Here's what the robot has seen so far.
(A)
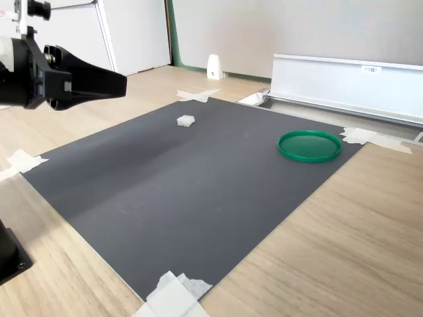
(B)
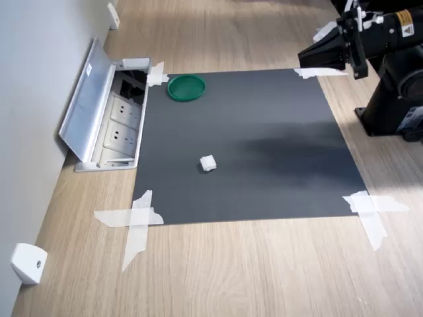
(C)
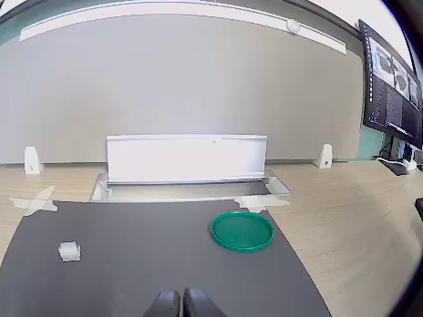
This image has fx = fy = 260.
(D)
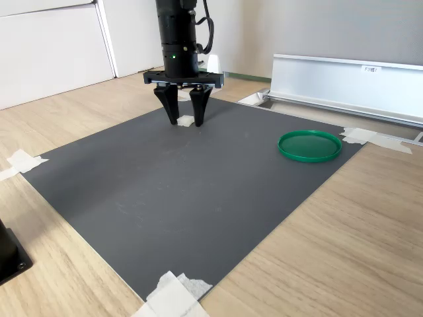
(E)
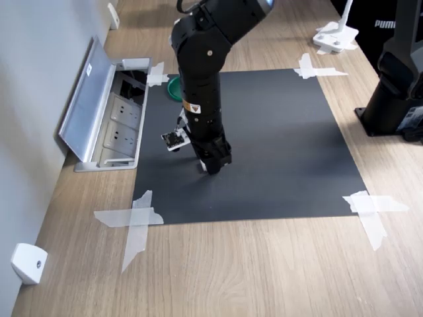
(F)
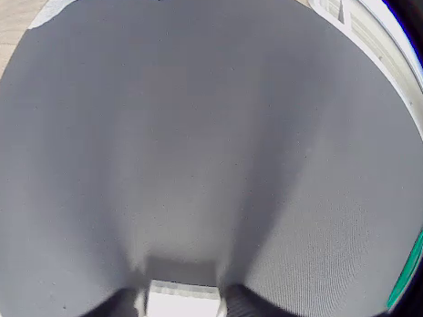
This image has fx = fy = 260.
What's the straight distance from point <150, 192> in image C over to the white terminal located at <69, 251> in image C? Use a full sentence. In the real scene, point <150, 192> in image C and the white terminal located at <69, 251> in image C are separated by 0.234 m, point to point.
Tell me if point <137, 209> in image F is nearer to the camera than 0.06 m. no
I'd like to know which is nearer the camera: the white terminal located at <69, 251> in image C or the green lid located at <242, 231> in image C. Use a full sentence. The white terminal located at <69, 251> in image C and the green lid located at <242, 231> in image C differ in depth, and the closer of them is the white terminal.
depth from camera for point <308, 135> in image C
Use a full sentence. The depth of point <308, 135> in image C is 0.550 m.
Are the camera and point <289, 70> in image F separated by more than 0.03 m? yes
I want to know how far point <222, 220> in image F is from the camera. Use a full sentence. The distance between the lens and point <222, 220> in image F is 0.077 m.
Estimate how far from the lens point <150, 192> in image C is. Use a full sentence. From where the picture was taken, point <150, 192> in image C is about 0.464 m away.
